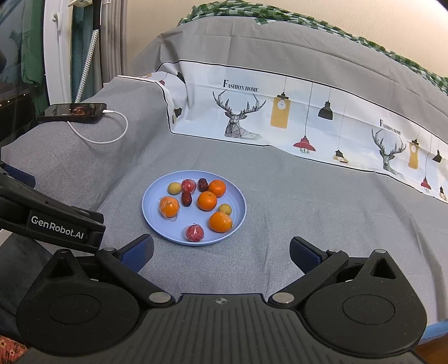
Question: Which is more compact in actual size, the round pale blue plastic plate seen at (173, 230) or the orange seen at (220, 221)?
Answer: the orange

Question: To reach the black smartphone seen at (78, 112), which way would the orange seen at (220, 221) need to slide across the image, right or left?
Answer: left

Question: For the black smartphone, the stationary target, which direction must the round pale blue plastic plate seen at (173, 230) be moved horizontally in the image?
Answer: left

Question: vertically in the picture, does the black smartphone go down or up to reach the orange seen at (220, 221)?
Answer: down

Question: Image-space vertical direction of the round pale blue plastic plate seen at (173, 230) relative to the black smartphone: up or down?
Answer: down

